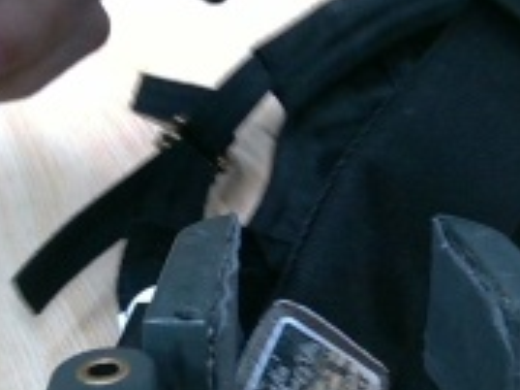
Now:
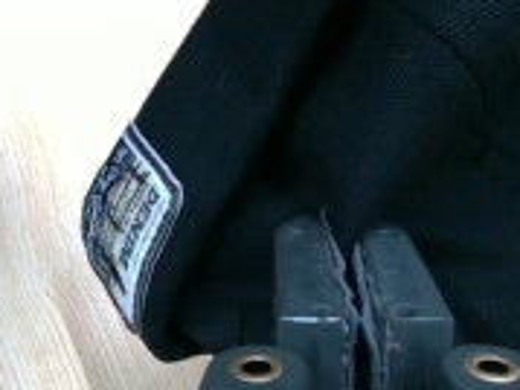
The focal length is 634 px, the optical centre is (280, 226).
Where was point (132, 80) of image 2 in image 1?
[123, 102]
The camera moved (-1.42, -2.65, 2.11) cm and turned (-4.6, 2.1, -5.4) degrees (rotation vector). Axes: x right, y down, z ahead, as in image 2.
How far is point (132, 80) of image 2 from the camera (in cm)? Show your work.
Same point in image 1: (123, 102)
Lens distortion: small
Without the rotation = (123, 102) rotated by (4.6, -2.1, 5.4) degrees = (110, 31)
Shift in y = 31 - 80 = -49 px
Pixels from centre = 31 - 226 = -195 px
Depth = (focal length * move down - pixels from centre * move ahead) / shift = (634 * (-2.65) - (-195) * 2.11) / (-49) = (-1680.1 - (-411.45)) / (-49) = -1268.65 / (-49) = 25.9 cm
